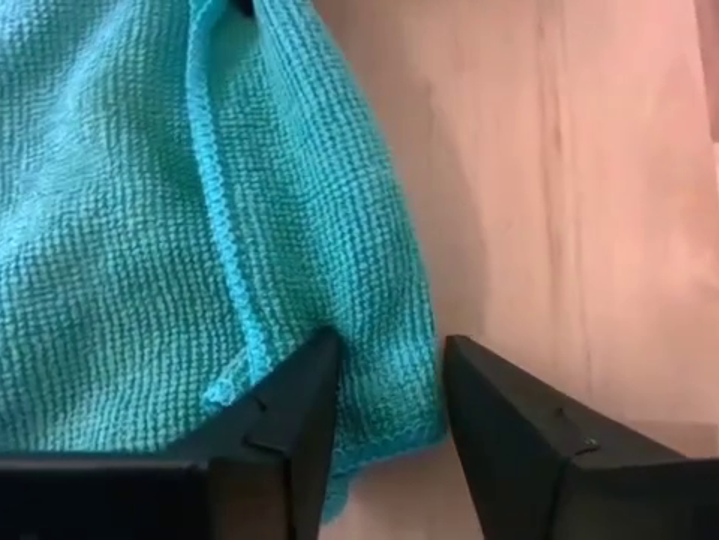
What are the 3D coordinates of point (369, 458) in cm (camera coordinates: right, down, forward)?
(0.2, 3.5, 9.1)

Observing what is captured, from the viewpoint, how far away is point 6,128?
10.9 cm

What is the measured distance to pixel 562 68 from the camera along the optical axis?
114 millimetres

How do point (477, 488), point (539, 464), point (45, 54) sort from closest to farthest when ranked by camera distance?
point (539, 464) < point (477, 488) < point (45, 54)

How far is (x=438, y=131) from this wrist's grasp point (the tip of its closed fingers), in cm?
5.2

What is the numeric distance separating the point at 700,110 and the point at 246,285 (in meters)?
0.111

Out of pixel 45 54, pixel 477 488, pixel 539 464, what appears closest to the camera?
pixel 539 464

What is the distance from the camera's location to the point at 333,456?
0.092m

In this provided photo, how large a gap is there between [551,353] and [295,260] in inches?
2.22

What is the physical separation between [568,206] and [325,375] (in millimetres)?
65

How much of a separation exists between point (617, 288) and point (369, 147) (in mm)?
61

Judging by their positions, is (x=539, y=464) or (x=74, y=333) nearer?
(x=539, y=464)

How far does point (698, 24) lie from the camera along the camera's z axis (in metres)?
0.118

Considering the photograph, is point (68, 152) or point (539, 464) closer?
point (539, 464)

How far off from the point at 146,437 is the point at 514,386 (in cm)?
7.0

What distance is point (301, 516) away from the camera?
0.231 feet

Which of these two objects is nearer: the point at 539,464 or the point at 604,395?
the point at 539,464

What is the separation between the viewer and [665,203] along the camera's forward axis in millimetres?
109

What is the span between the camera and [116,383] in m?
0.099

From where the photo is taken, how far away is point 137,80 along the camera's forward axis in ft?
0.347

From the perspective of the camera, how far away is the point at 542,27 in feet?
0.380

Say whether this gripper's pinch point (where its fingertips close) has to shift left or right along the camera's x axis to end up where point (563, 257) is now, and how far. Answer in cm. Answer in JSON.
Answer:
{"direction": "right", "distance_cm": 3.5}

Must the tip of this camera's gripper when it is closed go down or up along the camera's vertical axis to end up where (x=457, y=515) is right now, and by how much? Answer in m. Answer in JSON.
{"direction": "down", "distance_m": 0.028}

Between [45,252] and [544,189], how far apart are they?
108 mm

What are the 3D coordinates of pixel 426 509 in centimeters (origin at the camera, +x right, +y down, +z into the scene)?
(1.3, 4.7, 9.4)

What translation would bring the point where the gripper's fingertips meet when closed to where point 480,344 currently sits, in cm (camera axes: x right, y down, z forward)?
(1.6, -0.5, -0.8)

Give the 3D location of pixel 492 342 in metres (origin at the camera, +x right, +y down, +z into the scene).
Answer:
(0.028, 0.015, 0.101)
